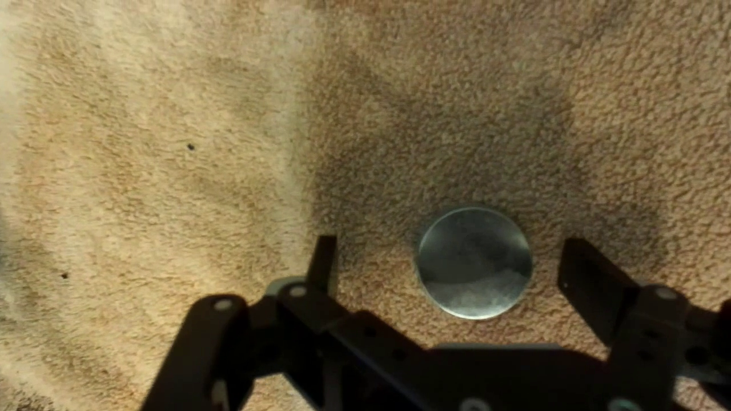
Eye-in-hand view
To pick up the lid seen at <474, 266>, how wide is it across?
41 millimeters or so.
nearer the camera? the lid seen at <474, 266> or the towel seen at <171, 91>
The nearer one is the lid.
